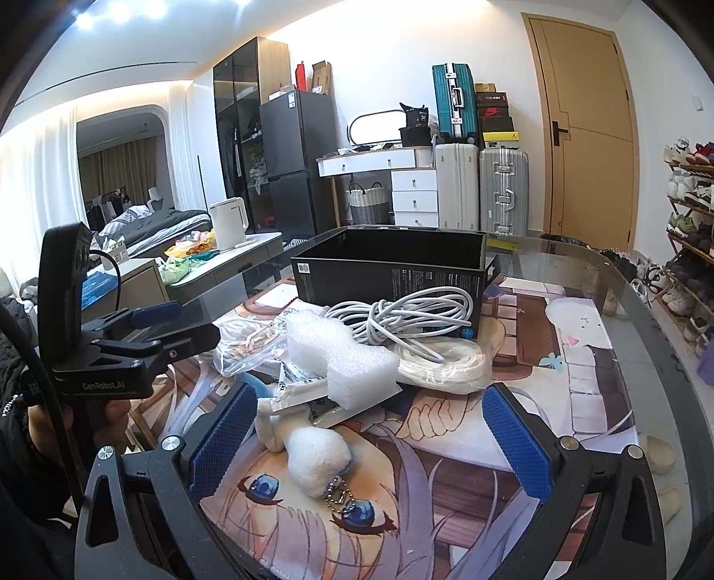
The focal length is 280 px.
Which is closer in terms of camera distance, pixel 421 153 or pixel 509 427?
pixel 509 427

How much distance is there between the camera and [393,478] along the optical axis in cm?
13.2

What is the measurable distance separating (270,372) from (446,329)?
0.431 feet

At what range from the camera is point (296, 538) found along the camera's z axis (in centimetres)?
9.9

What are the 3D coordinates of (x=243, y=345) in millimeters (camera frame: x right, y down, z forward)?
(-98, 28, 193)

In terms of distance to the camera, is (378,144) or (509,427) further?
(378,144)

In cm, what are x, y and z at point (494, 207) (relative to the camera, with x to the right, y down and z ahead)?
(83.4, -68.6, 163.5)

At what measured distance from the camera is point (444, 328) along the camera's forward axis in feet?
0.652

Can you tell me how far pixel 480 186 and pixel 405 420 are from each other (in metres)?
1.872

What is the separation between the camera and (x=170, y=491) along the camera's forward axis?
0.133 ft

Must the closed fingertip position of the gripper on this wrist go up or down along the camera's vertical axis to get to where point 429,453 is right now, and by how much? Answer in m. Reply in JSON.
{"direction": "down", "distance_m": 0.049}

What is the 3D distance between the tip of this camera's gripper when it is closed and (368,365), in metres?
0.015

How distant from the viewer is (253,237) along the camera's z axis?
1215 mm

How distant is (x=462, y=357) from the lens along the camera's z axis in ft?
0.595

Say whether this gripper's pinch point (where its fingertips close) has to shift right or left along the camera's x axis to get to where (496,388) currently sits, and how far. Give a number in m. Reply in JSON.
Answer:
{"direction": "right", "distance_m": 0.048}

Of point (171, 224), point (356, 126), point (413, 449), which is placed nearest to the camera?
point (413, 449)

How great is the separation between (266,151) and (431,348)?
105.56 inches

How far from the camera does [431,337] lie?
205 millimetres

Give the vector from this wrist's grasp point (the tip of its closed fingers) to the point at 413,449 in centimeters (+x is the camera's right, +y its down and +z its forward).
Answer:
(2.5, 4.8, 1.9)

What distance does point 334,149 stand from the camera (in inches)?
89.48

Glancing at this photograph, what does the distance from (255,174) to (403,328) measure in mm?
2911

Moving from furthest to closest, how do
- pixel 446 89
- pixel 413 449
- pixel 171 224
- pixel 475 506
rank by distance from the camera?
pixel 171 224 > pixel 446 89 > pixel 413 449 > pixel 475 506

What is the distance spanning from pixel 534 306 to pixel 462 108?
5.979 feet

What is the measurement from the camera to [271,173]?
2.252 metres

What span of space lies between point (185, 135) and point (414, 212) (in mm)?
3066

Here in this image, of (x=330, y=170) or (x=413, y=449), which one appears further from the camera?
(x=330, y=170)

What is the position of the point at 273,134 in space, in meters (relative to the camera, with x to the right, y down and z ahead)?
(-0.893, -1.597, 2.015)
